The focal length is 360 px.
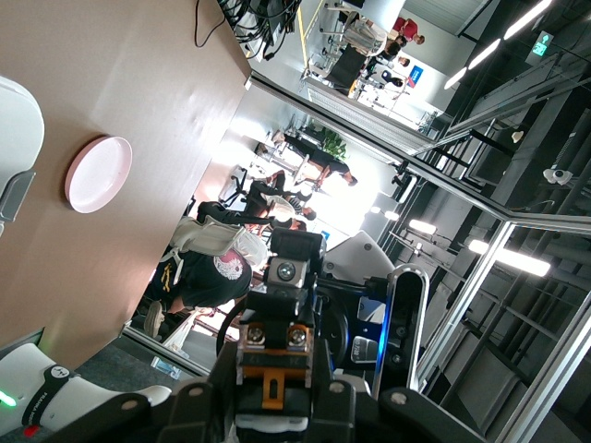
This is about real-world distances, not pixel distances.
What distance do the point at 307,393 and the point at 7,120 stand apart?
1.294 ft

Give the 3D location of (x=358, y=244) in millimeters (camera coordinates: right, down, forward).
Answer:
(55, 17, 328)

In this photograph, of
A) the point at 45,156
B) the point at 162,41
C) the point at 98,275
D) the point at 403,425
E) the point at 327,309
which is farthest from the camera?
the point at 98,275

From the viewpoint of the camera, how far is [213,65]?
107.4cm

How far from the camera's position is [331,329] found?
0.274 m

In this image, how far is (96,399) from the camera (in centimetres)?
80.7

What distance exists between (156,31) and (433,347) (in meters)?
1.310

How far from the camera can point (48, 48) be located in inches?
20.80

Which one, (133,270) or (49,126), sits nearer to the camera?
(49,126)

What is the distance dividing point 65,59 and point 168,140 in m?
0.480

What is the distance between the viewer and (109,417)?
102 mm

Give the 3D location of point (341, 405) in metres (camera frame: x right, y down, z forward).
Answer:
(0.013, 0.054, 0.106)

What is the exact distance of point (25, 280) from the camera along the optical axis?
2.425 feet

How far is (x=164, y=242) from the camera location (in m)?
1.463

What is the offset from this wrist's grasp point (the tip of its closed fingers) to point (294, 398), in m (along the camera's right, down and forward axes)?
(0.008, 0.011, -0.014)

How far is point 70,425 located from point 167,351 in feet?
5.165

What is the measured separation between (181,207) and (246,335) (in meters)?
1.367

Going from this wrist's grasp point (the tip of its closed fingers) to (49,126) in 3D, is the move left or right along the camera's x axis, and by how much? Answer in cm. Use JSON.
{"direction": "left", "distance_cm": 41.3}

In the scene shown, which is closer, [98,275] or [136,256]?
[98,275]

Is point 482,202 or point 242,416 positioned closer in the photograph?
point 242,416

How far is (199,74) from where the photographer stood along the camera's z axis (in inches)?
39.97

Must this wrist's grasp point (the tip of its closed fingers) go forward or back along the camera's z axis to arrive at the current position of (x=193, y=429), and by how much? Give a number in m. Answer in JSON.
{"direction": "back", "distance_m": 0.075}

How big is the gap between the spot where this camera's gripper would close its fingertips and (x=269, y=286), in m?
0.039

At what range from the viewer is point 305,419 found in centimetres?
14.9

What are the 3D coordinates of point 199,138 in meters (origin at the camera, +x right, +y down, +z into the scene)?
(-0.352, -0.306, 1.264)

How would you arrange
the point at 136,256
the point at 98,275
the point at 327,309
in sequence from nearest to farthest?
the point at 327,309 < the point at 98,275 < the point at 136,256

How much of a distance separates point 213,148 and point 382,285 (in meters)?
1.293
